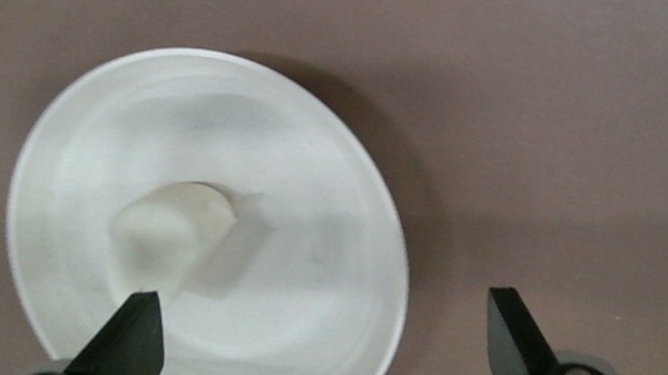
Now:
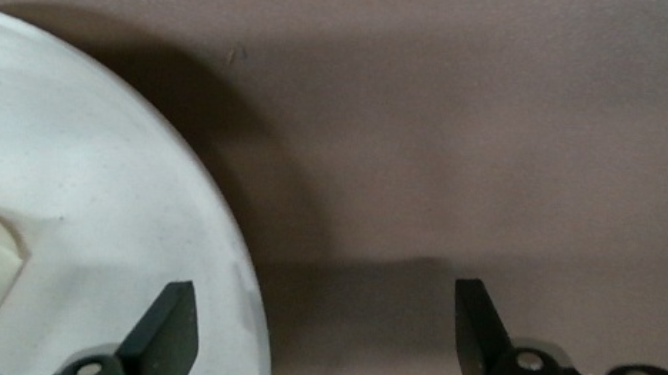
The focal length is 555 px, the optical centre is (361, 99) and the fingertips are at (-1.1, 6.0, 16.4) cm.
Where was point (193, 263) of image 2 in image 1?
[349, 226]
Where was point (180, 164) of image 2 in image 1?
[349, 160]
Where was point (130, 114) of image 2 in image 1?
[317, 127]
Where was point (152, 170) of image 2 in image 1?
[326, 164]
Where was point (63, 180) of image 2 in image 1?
[264, 168]
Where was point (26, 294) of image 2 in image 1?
[234, 242]
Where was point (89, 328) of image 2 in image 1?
[270, 269]
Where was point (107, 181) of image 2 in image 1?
[294, 170]
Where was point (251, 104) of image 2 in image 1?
[393, 121]
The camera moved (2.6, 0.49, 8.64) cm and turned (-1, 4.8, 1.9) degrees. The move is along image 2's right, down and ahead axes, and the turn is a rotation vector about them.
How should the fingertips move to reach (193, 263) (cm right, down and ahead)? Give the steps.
In image 1: (349, 226)
Lens distortion: small
Corrected for the turn = (349, 226) rotated by (1, -4.8, -1.9) degrees = (307, 218)
Shift in x = 307 - 193 = 114 px
Pixels from centre = 307 - 361 = -54 px
Depth = (focal length * move right - pixels from centre * move ahead) / shift = (555 * 2.6 - (-54) * 8.64) / 114 = (1443 - (-466.56)) / 114 = 1909.56 / 114 = 16.8 cm
Right of the camera = (x - centre x) * depth / focal length = (193 - 361) * 16.8 / 555 = -5.1 cm
Down from the camera = (y - centre y) * depth / focal length = (263 - 99) * 16.8 / 555 = 5.0 cm
Offset = (right, down, depth) - fingertips = (-5.1, 5.0, 16.8) - (-1.1, 6.0, 16.4) = (-4.0, -1.0, 0.4) cm
Between the fingers? maybe
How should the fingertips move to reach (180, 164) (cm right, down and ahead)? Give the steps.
In image 1: (349, 160)
Lens distortion: small
Corrected for the turn = (349, 160) rotated by (1, -4.8, -1.9) degrees = (304, 152)
Shift in x = 304 - 180 = 124 px
Pixels from centre = 304 - 361 = -57 px
Depth = (focal length * move right - pixels from centre * move ahead) / shift = (555 * 2.6 - (-57) * 8.64) / 124 = (1443 - (-492.48)) / 124 = 1935.48 / 124 = 15.6 cm
Right of the camera = (x - centre x) * depth / focal length = (180 - 361) * 15.6 / 555 = -5.1 cm
Down from the camera = (y - centre y) * depth / focal length = (164 - 99) * 15.6 / 555 = 1.8 cm
Offset = (right, down, depth) - fingertips = (-5.1, 1.8, 15.6) - (-1.1, 6.0, 16.4) = (-4.0, -4.2, -0.8) cm
Between the fingers? no
